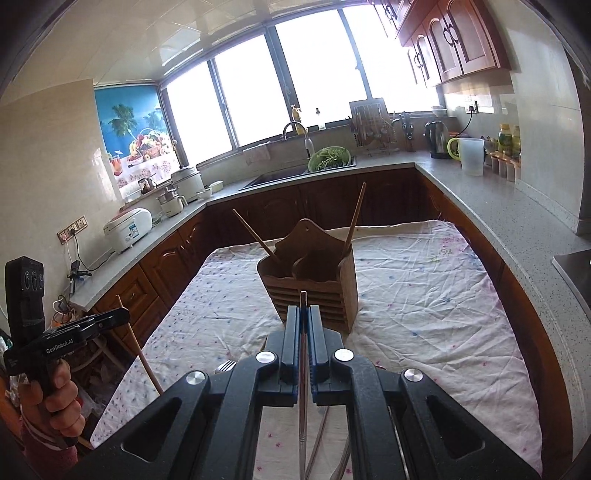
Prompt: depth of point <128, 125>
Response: Roughly 140 centimeters.

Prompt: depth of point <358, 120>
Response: Roughly 136 centimeters.

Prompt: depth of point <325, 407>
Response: Roughly 26 centimeters.

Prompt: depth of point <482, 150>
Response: Roughly 66 centimeters.

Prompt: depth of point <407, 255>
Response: Roughly 51 centimeters.

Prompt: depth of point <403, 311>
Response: Roughly 37 centimeters.

